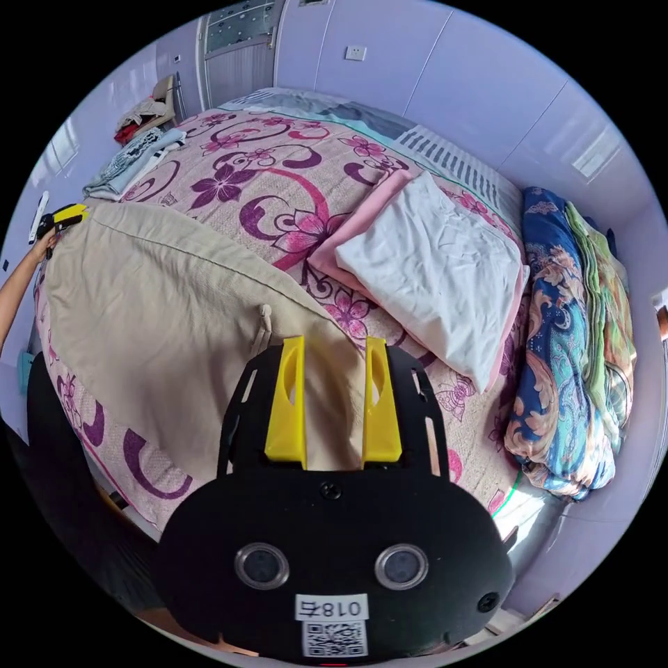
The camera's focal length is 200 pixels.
Question: how far apart the surface at (404, 343) and the surface at (428, 219)
Measure in centimetres.
Answer: 19.6 centimeters

Question: Estimate depth: the surface at (500, 375). Measure in centimetres.
Answer: 24.2 centimeters

Question: How far from the camera would you say the surface at (370, 321) is? Measure in centimetres.
Answer: 22.9 centimeters

Question: Give me the range from the camera to the surface at (271, 193). Measure in centimetres.
Answer: 25.2 centimeters

Question: Can you tell how far the surface at (466, 287) is from the camera? Measure in centimetres.
Answer: 21.7 centimeters

Question: How far is the surface at (271, 193) away from the surface at (500, 375)? Measure in centimetres.
Answer: 46.4 centimeters

